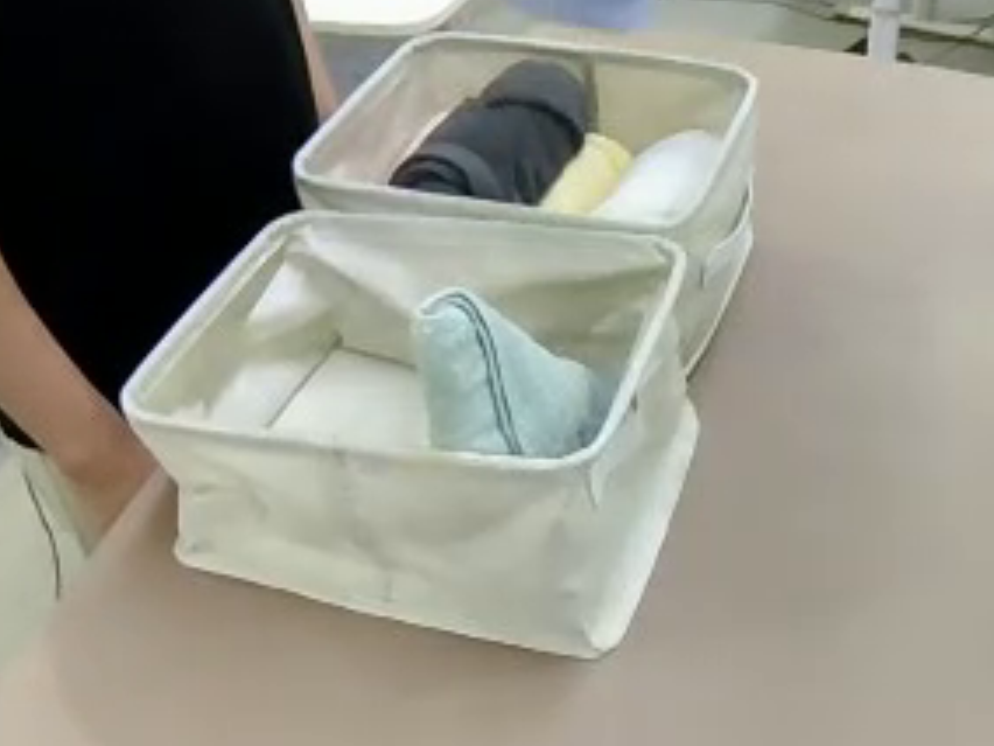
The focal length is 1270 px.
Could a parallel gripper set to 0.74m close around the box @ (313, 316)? Yes.
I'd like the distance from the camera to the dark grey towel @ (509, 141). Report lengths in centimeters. 82.0cm.
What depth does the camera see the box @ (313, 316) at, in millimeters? 822mm.
